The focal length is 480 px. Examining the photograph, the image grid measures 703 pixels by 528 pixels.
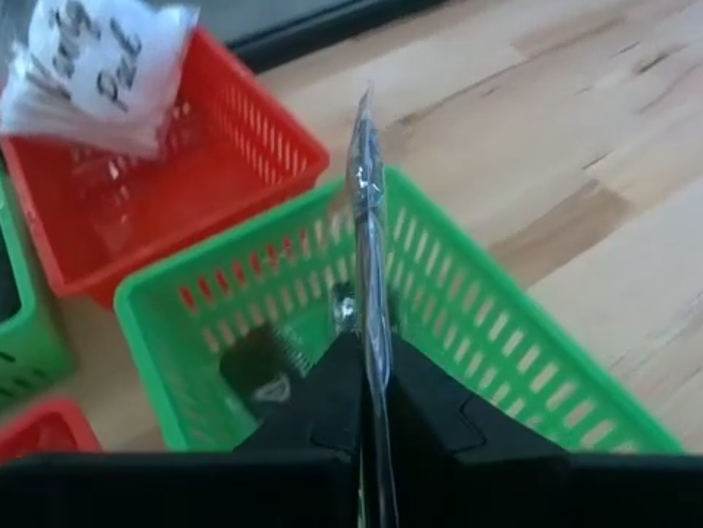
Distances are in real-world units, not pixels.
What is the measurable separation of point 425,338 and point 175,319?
10.0 centimetres

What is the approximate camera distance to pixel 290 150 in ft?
0.688

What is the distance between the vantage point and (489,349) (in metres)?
0.167

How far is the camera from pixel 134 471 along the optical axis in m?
0.033

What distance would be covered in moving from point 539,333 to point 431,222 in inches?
2.10

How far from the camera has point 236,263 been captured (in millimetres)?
175

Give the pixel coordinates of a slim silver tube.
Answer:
(368, 279)

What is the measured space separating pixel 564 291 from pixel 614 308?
21 millimetres

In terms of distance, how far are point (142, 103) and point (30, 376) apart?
0.139 meters

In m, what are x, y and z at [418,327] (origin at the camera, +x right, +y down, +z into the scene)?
(0.028, 0.027, 0.201)

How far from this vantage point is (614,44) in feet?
1.094

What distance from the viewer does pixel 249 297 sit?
0.623 feet

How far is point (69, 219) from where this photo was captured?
0.220 meters

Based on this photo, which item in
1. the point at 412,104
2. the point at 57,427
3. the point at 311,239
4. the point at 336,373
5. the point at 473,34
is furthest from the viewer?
the point at 473,34

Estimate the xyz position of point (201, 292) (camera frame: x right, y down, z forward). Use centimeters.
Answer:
(-5.6, 1.1, 17.4)

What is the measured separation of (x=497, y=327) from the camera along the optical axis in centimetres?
16.1

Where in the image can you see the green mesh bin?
(547, 389)

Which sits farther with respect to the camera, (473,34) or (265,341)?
(473,34)

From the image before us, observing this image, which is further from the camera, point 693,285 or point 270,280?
point 693,285
